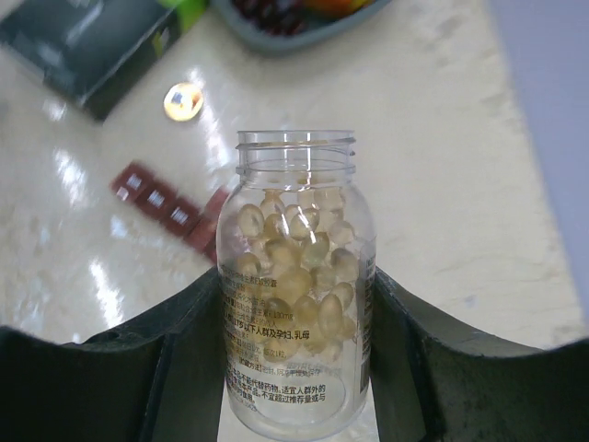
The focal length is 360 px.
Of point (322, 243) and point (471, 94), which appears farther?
point (471, 94)

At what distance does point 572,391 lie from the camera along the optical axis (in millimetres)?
39

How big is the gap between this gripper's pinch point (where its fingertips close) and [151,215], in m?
0.266

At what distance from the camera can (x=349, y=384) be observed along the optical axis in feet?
0.360

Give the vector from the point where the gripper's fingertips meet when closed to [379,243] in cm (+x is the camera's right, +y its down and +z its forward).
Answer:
(9.8, 0.3, 30.2)

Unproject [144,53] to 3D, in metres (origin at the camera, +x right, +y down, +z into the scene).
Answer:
(-0.159, -0.175, 0.363)

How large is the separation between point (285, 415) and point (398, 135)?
16.71 inches

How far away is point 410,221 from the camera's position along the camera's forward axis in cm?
46.5

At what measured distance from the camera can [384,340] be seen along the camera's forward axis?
0.351 feet

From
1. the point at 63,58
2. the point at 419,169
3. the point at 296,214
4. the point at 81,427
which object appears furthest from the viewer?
the point at 419,169

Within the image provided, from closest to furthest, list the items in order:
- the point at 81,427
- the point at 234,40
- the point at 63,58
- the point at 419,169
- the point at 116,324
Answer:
1. the point at 81,427
2. the point at 63,58
3. the point at 116,324
4. the point at 234,40
5. the point at 419,169

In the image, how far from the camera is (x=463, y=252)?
482mm

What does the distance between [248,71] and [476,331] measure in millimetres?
415

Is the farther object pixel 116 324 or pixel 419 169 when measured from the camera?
pixel 419 169

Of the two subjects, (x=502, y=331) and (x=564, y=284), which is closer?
(x=502, y=331)

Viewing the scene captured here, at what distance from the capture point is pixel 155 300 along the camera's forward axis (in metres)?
0.382

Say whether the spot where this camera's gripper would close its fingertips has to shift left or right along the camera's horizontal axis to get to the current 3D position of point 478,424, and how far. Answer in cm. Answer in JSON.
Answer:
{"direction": "right", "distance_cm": 3.0}

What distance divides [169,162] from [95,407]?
1.233ft

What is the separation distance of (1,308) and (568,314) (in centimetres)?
70.1

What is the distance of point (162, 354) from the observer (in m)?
0.067

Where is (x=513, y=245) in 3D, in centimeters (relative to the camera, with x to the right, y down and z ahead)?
(29.6, 2.6, 50.3)

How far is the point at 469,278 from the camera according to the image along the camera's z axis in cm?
48.1

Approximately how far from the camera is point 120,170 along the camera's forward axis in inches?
15.07

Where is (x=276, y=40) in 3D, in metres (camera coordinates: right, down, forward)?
(-0.026, -0.192, 0.371)

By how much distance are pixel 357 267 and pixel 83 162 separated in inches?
14.63

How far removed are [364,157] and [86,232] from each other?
0.327m

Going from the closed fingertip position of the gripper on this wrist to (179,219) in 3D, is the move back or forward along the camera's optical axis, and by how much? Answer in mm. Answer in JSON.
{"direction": "forward", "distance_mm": 223}
